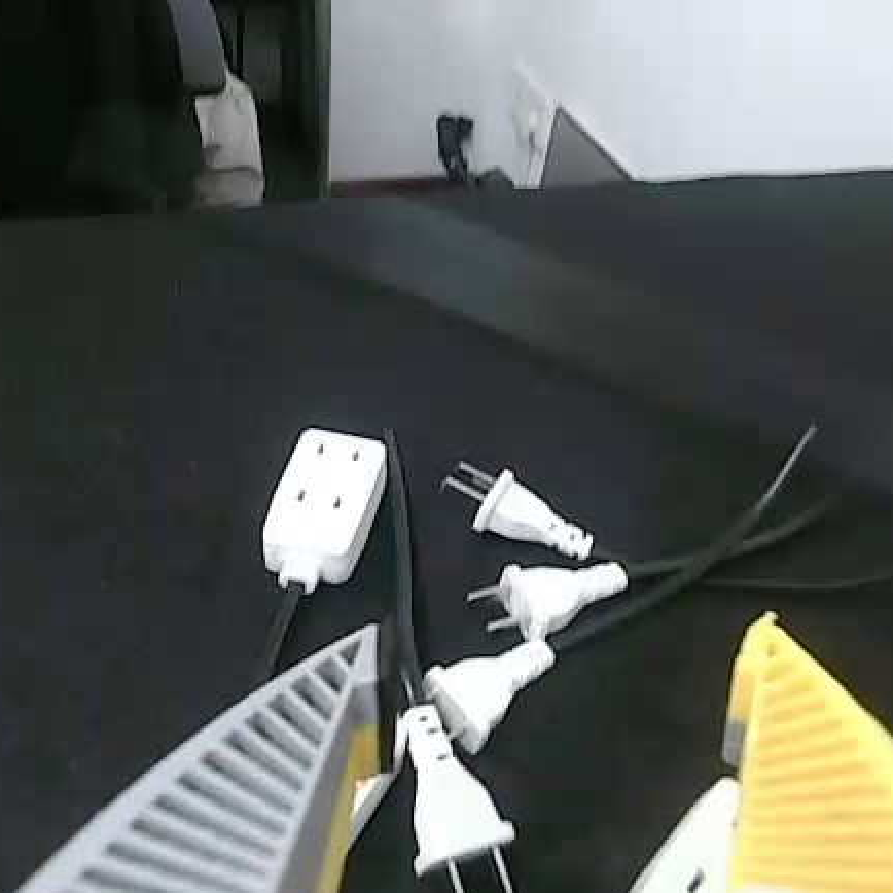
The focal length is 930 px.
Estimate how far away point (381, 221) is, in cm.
44.7
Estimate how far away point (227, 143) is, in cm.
82.1
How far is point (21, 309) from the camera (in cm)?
37.0
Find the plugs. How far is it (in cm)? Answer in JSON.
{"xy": [544, 597], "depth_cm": 28.3}
